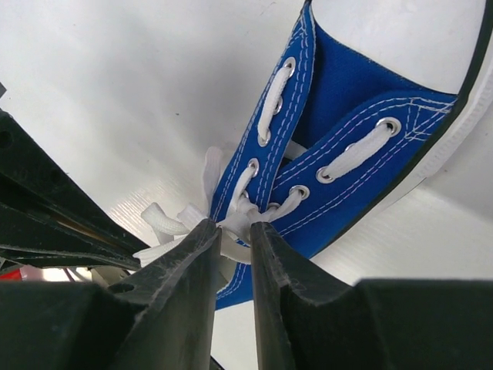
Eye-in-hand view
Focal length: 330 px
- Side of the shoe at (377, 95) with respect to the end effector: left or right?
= right
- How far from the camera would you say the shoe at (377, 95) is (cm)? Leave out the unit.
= 13.1
